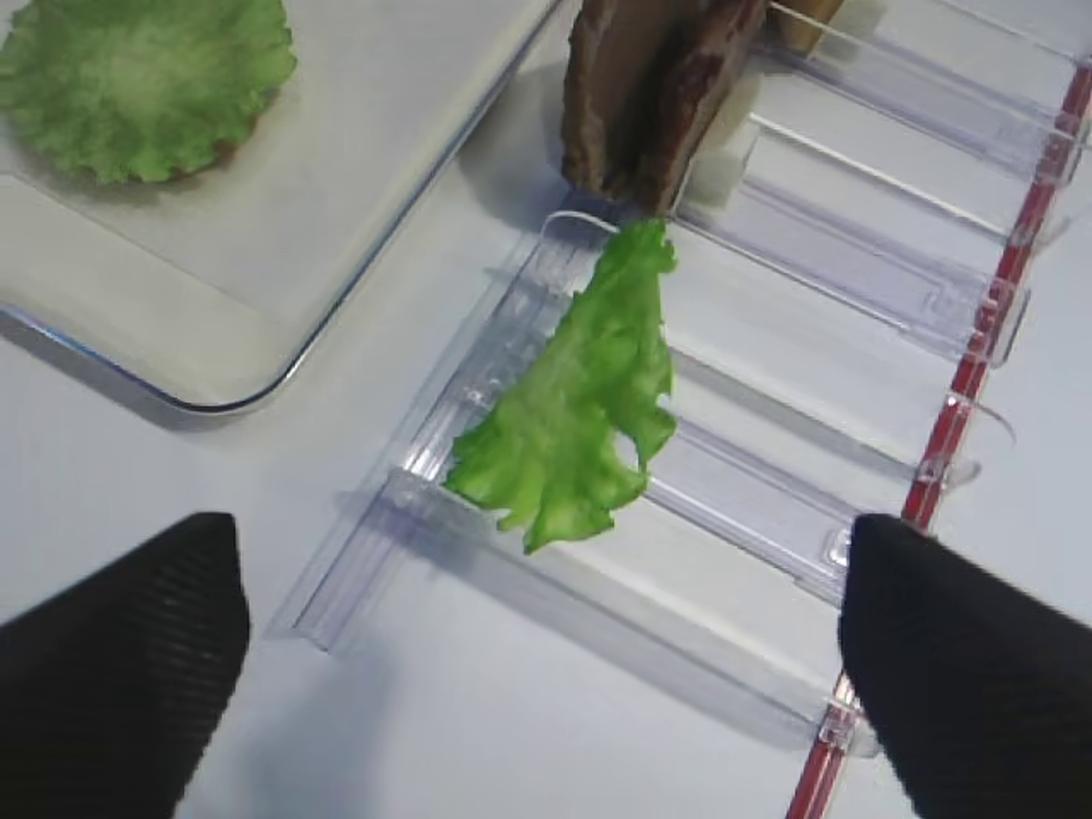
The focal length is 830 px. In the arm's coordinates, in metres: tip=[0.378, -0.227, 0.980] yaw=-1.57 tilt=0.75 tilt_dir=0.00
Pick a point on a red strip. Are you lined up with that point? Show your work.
Red strip: at (824, 763)
Going straight down, the gripper lands at: (542, 671)
Error right in the image ≈ 0.094 m
Error up in the image ≈ -0.027 m
Image right, in the arm's axes = (cos(yaw), sin(yaw)) = (cos(-1.57), sin(-1.57)) = (0.001, -1.000)
Image up, in the arm's axes = (-sin(yaw), cos(yaw)) = (1.000, 0.001)
Move = error right × image right + error up × image up = 0.094 × (0.001, -1.000) + (-0.027) × (1.000, 0.001) = (-0.027, -0.094) m
Goal = tip + move = (0.378, -0.227) + (-0.027, -0.094) = (0.351, -0.321) m
Length of the move = √((-0.027)² + (-0.094)²) = 0.098 m
Lined up (within 0.02 m)? 0.098 ≥ 0.02, so no
